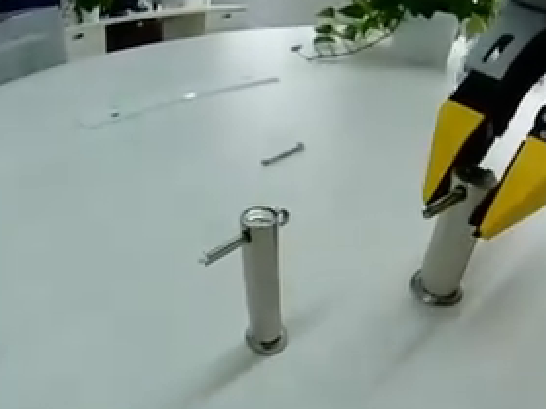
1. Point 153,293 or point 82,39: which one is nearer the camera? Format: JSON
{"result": "point 153,293"}
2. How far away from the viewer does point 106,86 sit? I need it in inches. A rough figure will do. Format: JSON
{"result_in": 24}
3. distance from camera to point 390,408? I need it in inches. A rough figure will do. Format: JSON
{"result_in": 6}
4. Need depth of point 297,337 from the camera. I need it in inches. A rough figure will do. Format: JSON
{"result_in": 7}
